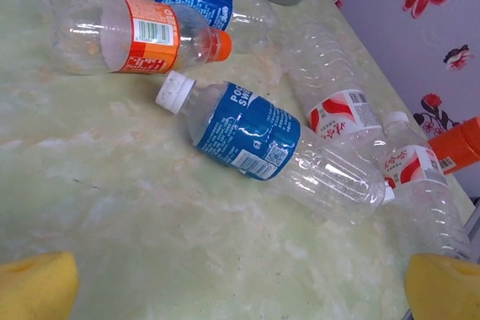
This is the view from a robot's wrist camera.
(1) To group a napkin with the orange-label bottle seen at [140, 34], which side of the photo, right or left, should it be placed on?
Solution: left
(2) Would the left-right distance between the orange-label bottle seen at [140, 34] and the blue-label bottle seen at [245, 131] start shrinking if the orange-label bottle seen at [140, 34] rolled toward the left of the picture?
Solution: no
